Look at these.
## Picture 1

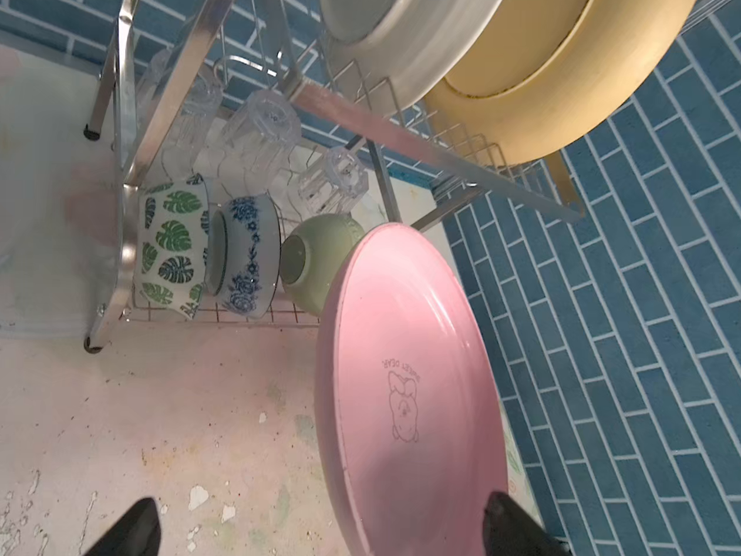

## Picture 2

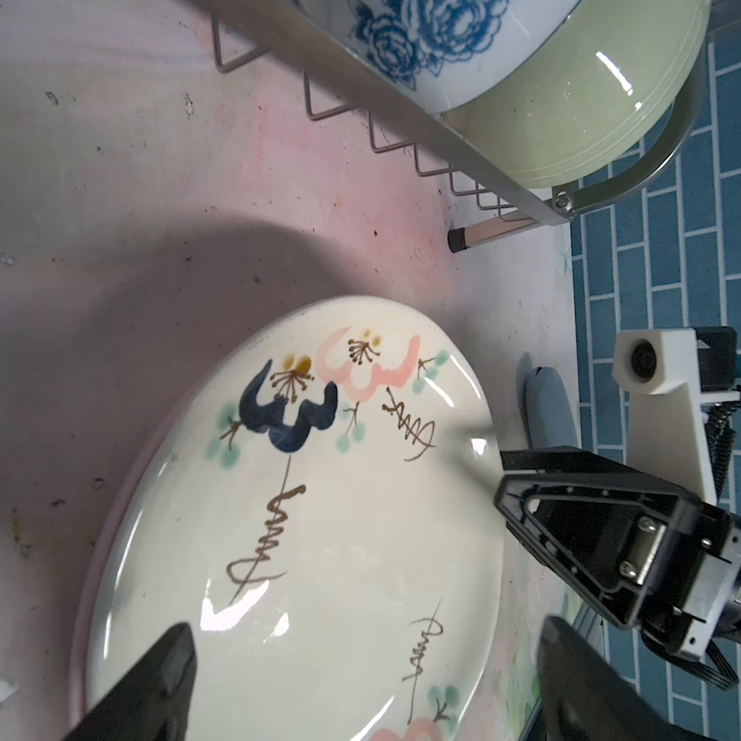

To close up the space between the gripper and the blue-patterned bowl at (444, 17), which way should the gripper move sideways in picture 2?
right
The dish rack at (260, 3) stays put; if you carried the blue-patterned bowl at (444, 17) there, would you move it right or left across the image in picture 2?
left
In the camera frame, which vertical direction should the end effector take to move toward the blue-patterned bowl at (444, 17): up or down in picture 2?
up
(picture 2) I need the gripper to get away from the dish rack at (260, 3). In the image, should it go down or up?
down
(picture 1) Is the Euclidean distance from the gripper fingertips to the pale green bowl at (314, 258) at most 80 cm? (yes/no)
Yes
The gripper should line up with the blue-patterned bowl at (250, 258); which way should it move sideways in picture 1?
left
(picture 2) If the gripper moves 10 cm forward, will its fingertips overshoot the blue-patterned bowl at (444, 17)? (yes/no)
Yes
